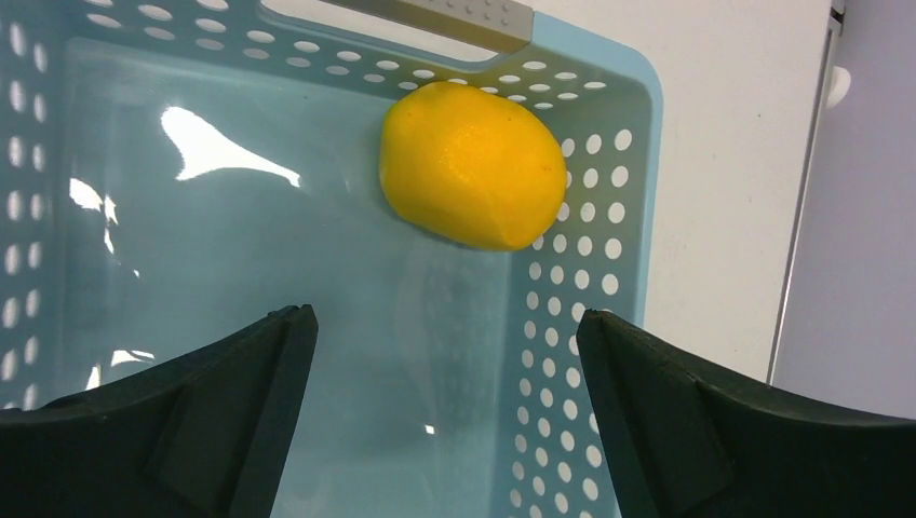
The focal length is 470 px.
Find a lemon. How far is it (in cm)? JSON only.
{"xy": [472, 166], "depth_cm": 16.6}
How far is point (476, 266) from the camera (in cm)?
24.1
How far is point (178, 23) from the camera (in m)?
0.14
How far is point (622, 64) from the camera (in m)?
0.17
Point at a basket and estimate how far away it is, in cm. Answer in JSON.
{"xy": [192, 110], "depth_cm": 17.6}
